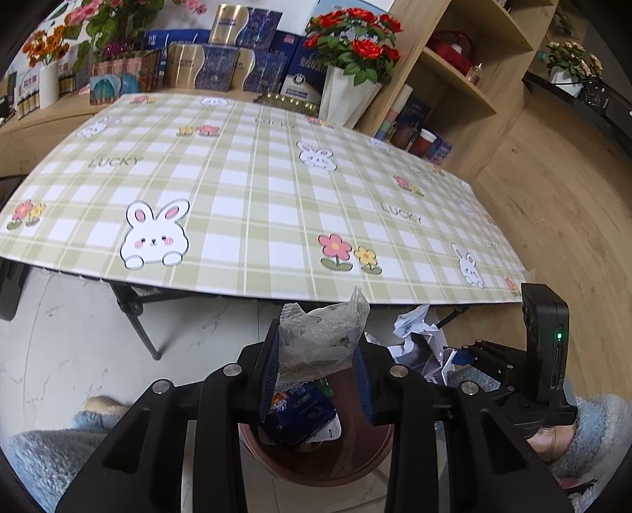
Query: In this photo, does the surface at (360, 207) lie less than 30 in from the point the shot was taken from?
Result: yes
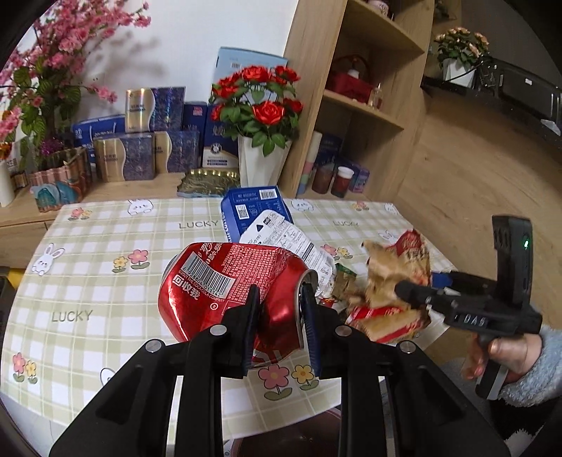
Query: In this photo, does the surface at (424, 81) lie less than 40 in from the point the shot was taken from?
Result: yes
